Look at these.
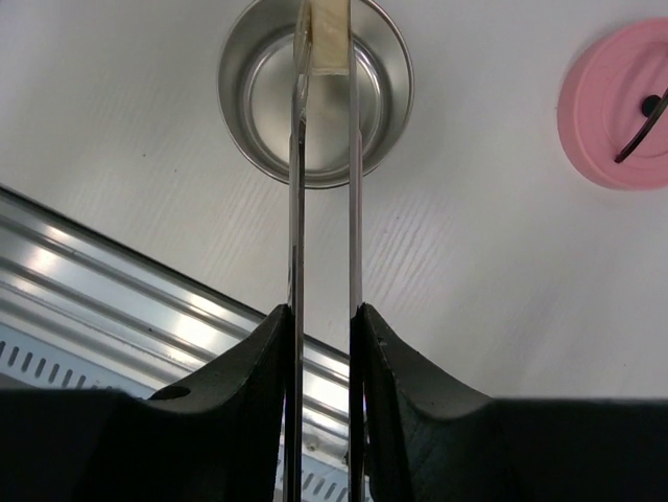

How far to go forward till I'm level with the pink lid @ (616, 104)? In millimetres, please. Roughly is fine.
around 198 mm
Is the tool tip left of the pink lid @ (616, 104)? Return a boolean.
true
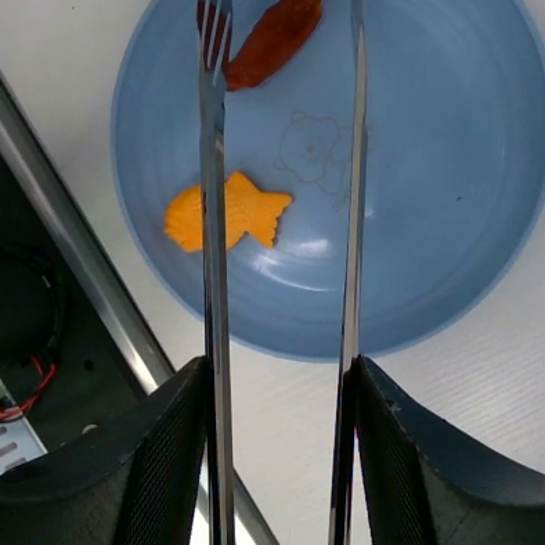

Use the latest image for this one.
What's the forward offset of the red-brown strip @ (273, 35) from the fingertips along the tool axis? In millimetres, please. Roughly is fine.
around 160 mm
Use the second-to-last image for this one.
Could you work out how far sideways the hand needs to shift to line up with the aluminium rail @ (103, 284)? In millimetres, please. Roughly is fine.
left by 177 mm
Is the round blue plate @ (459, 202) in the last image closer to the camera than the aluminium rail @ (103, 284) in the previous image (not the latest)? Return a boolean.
true
